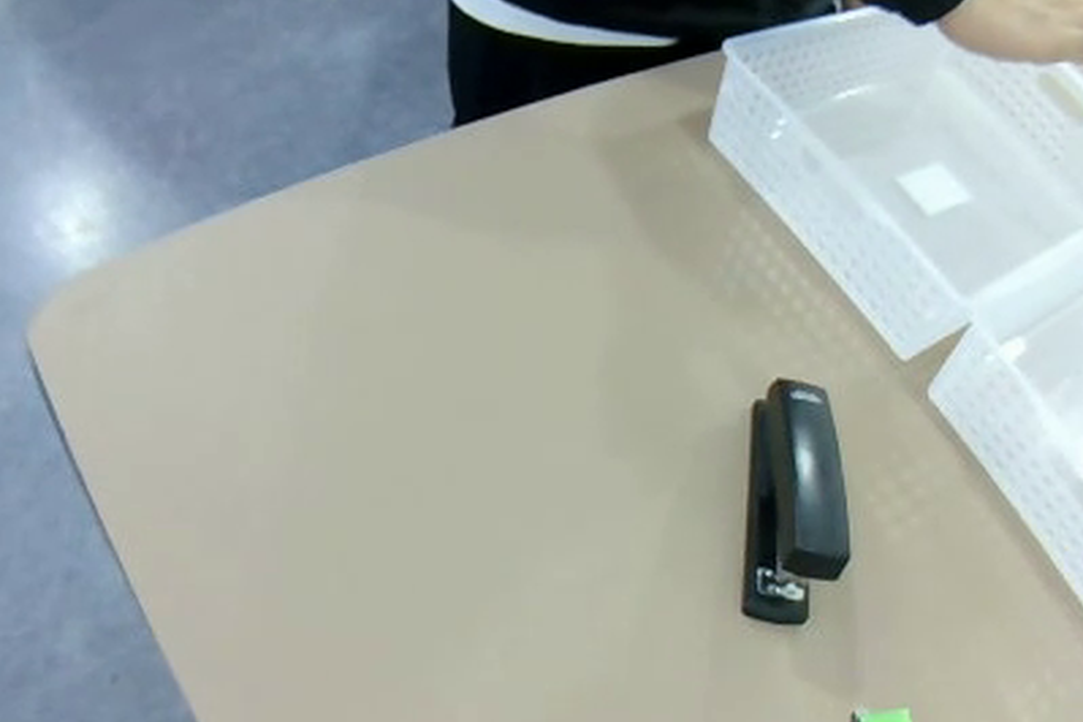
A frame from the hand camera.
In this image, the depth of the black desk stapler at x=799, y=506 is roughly 42.5 cm.
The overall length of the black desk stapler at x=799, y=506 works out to 11.7 cm.
